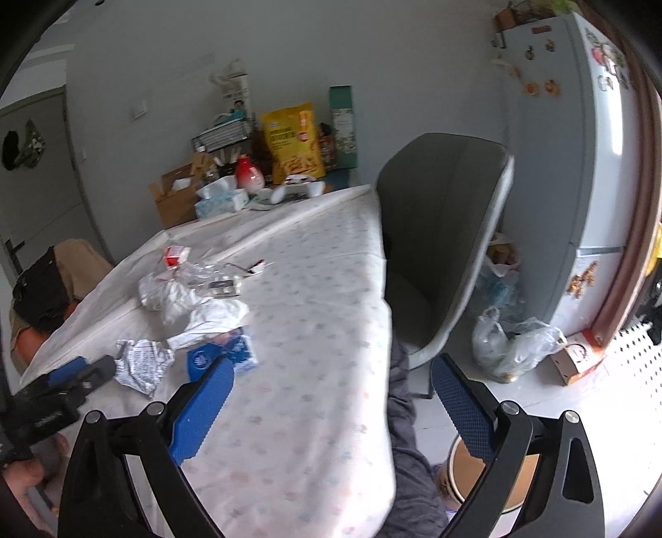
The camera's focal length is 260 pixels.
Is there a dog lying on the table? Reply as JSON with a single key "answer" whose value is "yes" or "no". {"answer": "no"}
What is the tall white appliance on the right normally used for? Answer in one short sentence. It is normally used to keep food and drinks cold.
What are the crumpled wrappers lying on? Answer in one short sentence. They are on a table covered with a pale, patterned cloth.
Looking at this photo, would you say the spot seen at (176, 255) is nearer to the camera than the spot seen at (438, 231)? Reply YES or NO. YES
